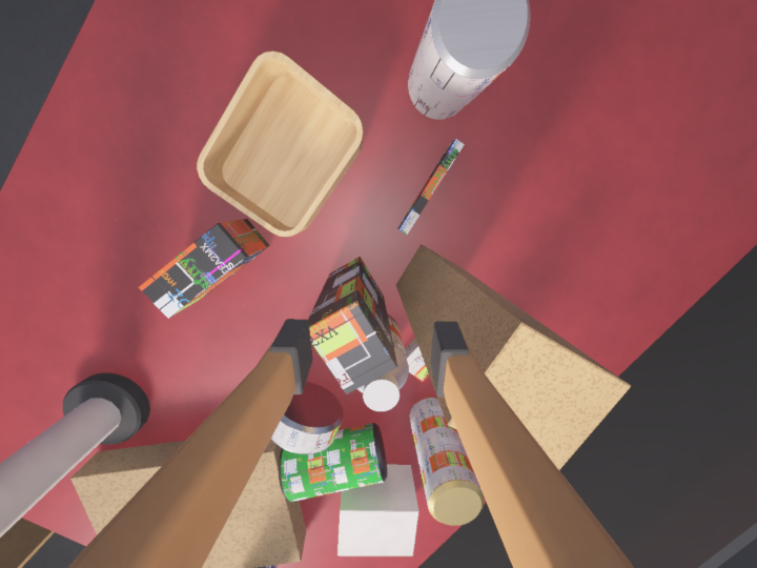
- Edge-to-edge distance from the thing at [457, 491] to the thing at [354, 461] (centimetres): 4
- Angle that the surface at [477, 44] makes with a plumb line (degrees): 90
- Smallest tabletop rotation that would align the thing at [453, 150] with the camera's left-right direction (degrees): 58
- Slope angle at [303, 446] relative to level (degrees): 10
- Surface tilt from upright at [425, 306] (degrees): 0
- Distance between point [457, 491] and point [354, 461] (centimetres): 13
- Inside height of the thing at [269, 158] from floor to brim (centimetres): 4
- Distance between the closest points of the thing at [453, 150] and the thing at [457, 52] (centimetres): 2
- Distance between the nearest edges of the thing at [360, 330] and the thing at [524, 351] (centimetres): 2
